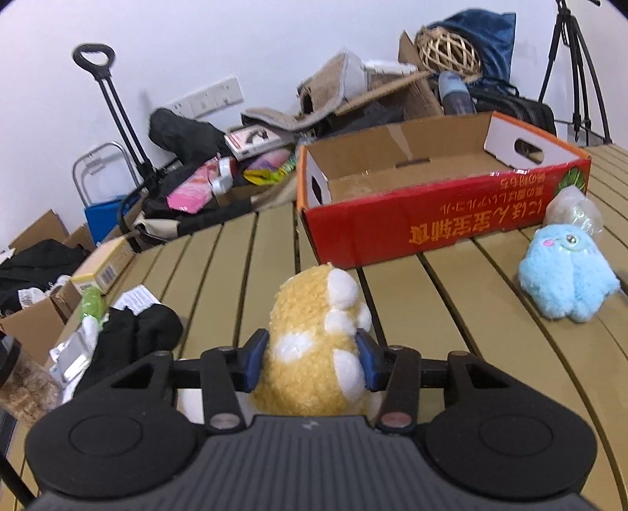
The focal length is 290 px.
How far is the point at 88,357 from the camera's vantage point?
0.868 ft

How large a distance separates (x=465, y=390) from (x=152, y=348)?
0.26 metres

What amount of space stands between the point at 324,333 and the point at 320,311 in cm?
1.5

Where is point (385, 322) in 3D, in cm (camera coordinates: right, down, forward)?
(5.6, 4.5, 21.7)

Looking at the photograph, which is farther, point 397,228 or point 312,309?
point 397,228

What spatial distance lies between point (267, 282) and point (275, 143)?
378 millimetres

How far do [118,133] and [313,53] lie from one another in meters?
0.73

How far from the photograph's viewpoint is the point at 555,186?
214 mm

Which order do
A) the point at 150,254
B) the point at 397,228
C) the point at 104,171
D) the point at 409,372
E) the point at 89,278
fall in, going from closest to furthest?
1. the point at 409,372
2. the point at 397,228
3. the point at 89,278
4. the point at 150,254
5. the point at 104,171

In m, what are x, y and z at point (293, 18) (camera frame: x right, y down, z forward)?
(-0.059, -0.765, 0.677)

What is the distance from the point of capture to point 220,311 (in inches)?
11.09

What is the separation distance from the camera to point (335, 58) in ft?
2.01

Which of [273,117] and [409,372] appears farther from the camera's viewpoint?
[273,117]

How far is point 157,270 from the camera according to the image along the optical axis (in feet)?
1.31

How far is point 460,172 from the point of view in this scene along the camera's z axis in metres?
0.38

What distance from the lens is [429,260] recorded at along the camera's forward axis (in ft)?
0.84

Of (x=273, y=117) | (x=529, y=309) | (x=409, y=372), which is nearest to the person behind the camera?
(x=409, y=372)

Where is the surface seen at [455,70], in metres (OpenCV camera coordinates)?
(0.420, -0.564, 0.647)

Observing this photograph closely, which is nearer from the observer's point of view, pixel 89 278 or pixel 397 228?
pixel 397 228

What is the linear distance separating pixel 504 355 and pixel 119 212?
69.0cm

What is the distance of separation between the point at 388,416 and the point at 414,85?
2.082 ft

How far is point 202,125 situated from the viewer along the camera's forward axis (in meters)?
0.78

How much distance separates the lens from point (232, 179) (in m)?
0.53
